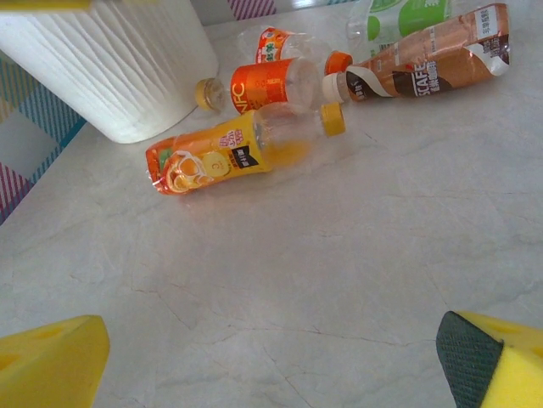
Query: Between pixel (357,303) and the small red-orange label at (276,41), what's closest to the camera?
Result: Pixel (357,303).
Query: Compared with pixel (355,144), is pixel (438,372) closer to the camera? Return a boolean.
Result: True
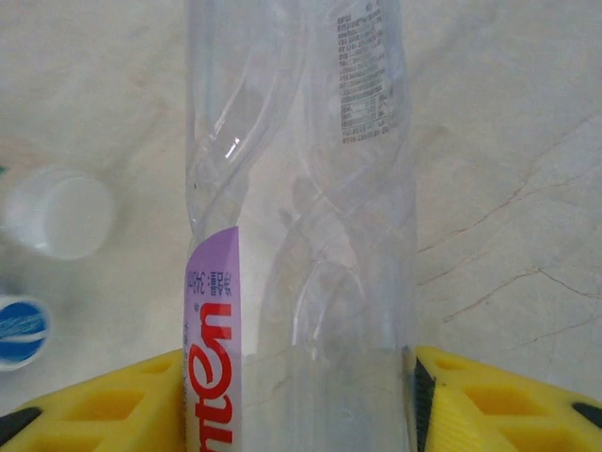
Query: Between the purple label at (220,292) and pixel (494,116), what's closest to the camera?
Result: The purple label at (220,292).
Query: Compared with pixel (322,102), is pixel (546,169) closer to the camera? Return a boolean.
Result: True
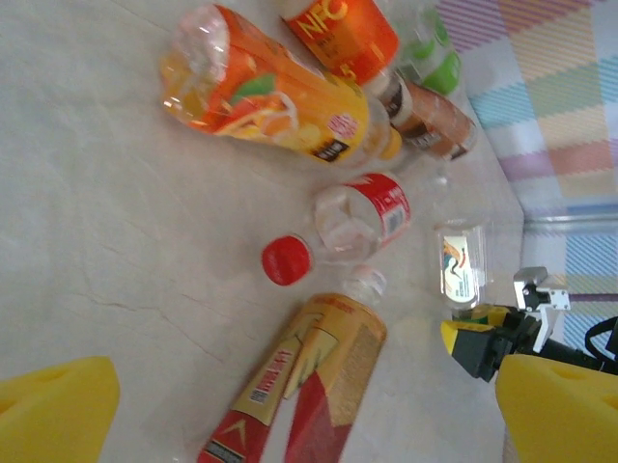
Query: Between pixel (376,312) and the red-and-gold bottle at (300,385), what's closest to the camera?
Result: The red-and-gold bottle at (300,385).
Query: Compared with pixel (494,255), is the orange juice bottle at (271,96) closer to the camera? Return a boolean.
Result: True
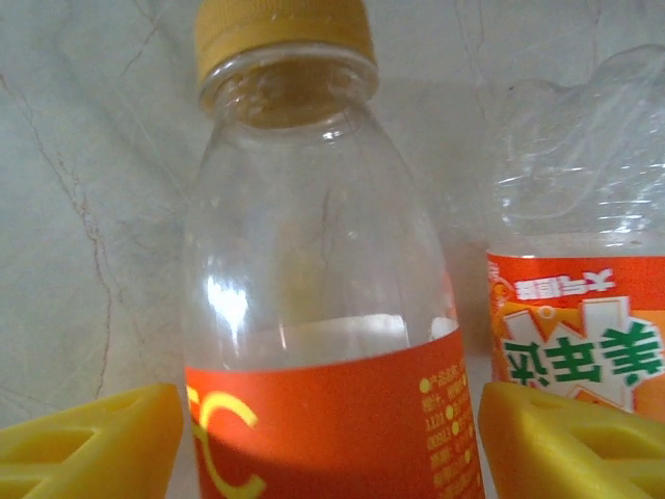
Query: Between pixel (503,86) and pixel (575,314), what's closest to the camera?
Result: Pixel (575,314).
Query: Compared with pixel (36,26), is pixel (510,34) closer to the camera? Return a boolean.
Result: False
